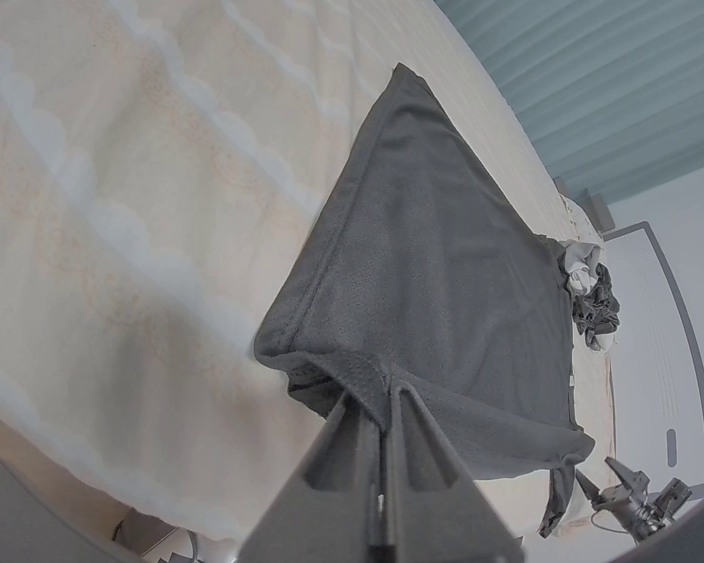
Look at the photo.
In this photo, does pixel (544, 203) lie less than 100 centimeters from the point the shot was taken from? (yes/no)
Yes
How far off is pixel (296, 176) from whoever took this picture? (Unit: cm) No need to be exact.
Around 14 centimeters
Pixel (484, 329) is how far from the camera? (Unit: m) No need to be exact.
Around 0.23 meters
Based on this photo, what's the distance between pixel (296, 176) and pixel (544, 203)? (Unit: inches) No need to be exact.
Around 34 inches
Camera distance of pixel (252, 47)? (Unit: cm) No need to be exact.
Around 14 centimeters
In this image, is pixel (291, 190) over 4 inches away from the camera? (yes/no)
Yes
